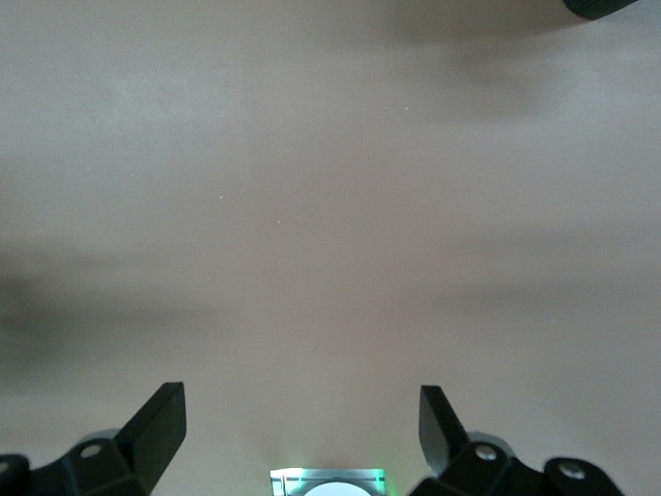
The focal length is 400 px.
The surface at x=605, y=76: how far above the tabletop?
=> ~0 millimetres.
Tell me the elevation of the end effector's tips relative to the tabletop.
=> ~422 millimetres.
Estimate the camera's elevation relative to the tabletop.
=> ~565 millimetres.
